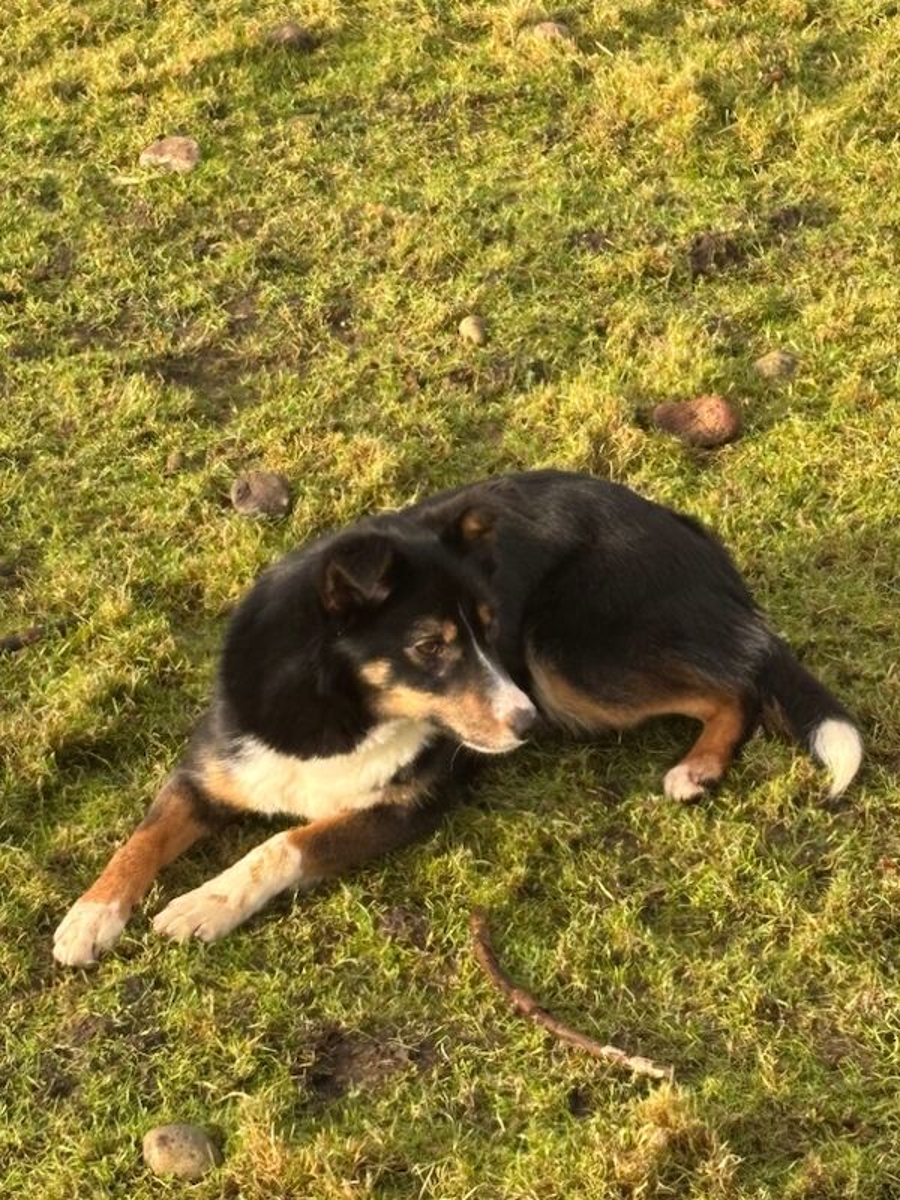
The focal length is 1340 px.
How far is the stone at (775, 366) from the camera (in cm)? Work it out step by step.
Opposite edges: (754, 364), (796, 364)
True size ~ 18.0 cm
Apparent size = 796 - 754 = 42 px
Distance = focal length * true size / apparent size = 1340 * 18.0 / 42 = 574.3 cm
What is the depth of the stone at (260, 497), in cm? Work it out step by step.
Opposite edges: (229, 494), (291, 494)
True size ~ 23.7 cm
Apparent size = 291 - 229 = 62 px
Distance = focal length * true size / apparent size = 1340 * 23.7 / 62 = 512.2 cm
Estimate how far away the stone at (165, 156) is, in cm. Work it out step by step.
Opposite edges: (142, 151), (200, 158)
True size ~ 30.1 cm
Apparent size = sqrt((200 - 142)**2 + (158 - 151)**2) = 58 px
Distance = focal length * true size / apparent size = 1340 * 30.1 / 58 = 695.4 cm
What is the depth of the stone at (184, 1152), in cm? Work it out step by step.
Opposite edges: (141, 1152), (218, 1152)
True size ~ 17.7 cm
Apparent size = 218 - 141 = 77 px
Distance = focal length * true size / apparent size = 1340 * 17.7 / 77 = 308.0 cm
